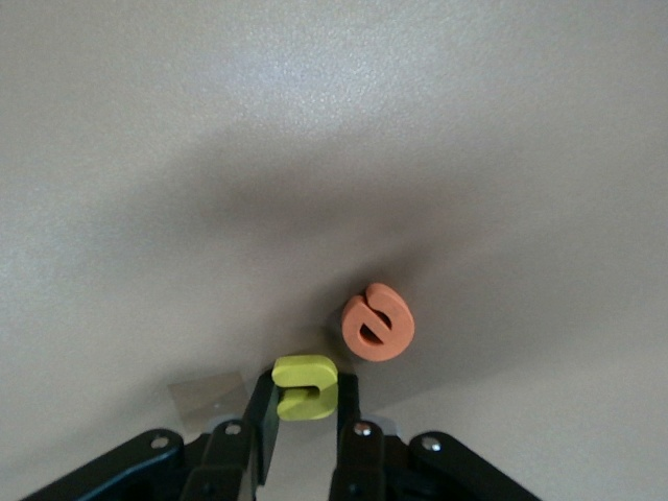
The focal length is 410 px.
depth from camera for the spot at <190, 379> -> 158 millimetres
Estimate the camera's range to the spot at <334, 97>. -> 131 millimetres
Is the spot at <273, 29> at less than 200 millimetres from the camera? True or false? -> true
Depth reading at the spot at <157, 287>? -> 148 millimetres
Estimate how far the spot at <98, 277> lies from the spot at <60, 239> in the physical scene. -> 19 millimetres
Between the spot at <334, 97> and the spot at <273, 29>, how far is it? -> 28 millimetres
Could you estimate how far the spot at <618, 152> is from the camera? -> 134 millimetres
